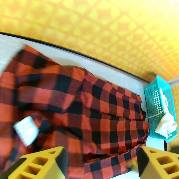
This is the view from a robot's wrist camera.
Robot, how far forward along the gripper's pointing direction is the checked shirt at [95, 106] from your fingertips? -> About 25.2cm.
